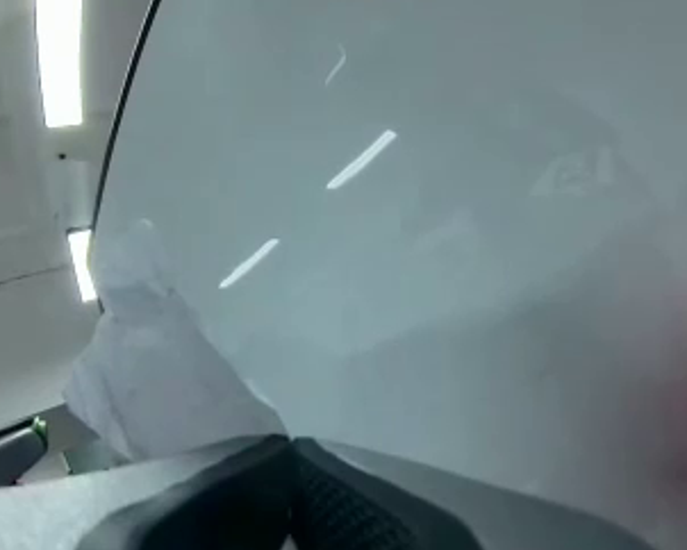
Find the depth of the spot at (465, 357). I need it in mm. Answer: 198 millimeters.
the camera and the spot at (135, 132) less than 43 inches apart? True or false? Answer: True.
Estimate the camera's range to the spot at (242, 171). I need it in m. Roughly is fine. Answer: 0.30 meters.
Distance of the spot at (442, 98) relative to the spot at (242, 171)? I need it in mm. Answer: 190 millimeters.
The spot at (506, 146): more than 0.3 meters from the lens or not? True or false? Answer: False.
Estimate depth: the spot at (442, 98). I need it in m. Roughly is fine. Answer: 0.18 meters.
